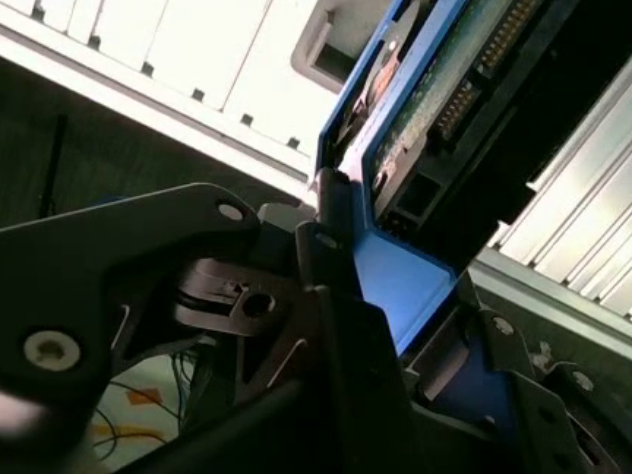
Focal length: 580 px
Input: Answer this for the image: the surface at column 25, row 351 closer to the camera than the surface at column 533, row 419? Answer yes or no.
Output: Yes.
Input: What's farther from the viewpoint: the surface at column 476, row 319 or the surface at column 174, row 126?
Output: surface at column 174, row 126
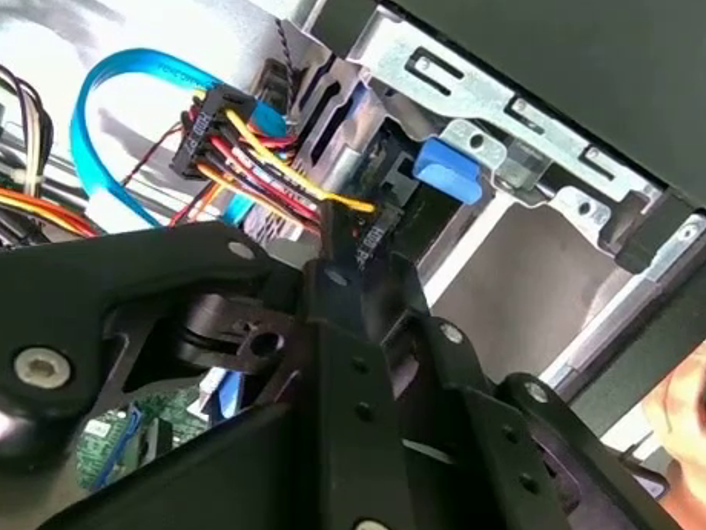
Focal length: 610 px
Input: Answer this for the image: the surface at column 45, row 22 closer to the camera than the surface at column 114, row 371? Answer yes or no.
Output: No.
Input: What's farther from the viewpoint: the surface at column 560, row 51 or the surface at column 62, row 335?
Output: surface at column 560, row 51
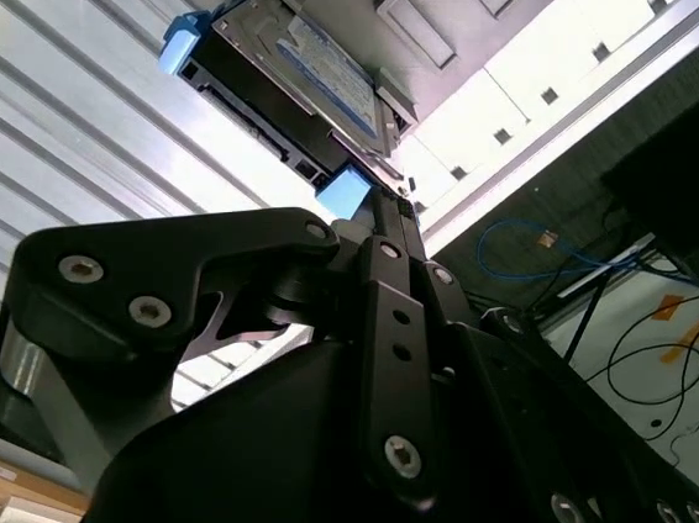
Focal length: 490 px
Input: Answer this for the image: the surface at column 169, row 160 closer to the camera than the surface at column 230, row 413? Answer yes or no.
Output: No.
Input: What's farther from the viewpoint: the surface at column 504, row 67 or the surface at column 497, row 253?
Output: surface at column 497, row 253
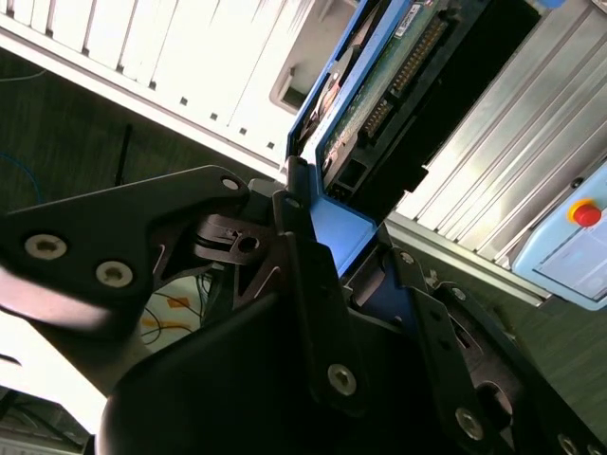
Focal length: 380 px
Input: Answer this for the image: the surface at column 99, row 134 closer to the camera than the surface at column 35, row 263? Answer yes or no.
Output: No.
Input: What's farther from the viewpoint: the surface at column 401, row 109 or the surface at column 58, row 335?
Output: surface at column 401, row 109
